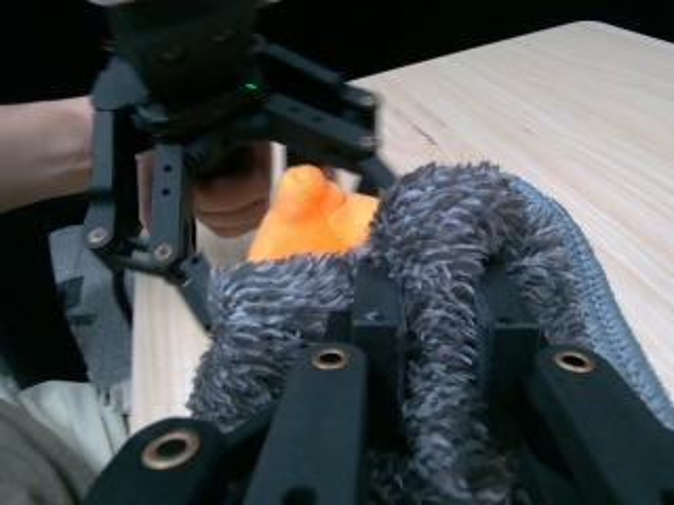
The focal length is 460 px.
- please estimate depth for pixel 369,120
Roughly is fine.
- 0.20 metres.
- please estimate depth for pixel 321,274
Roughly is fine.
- 0.09 metres.
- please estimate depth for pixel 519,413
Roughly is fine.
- 0.07 metres.
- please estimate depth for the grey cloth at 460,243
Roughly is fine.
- 0.08 metres.
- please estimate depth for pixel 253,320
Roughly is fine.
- 0.09 metres.
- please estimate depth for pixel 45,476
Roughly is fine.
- 0.31 metres.
